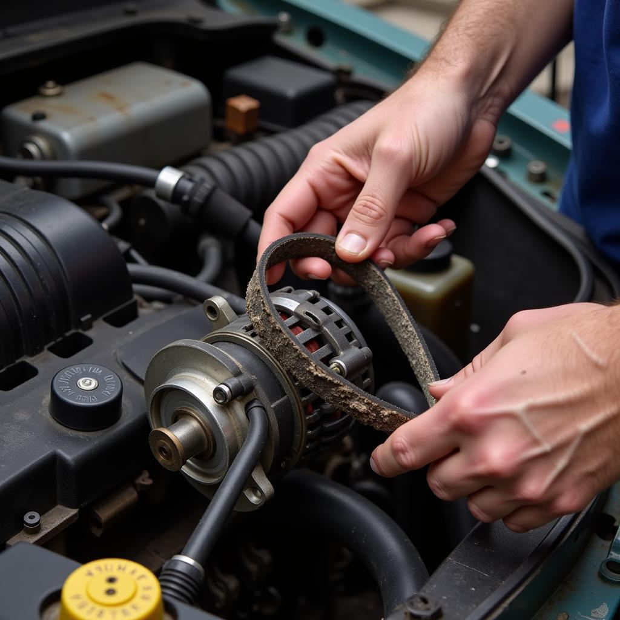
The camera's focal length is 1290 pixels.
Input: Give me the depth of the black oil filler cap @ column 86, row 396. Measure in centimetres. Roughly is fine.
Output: ~81 centimetres
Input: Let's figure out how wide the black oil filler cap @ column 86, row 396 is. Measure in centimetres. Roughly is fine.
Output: ~5 centimetres
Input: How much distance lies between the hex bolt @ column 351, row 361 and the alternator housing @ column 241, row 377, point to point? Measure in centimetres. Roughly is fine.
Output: ~7 centimetres
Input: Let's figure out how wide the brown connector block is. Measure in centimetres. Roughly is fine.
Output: ~3 centimetres
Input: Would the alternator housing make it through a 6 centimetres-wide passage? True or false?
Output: False
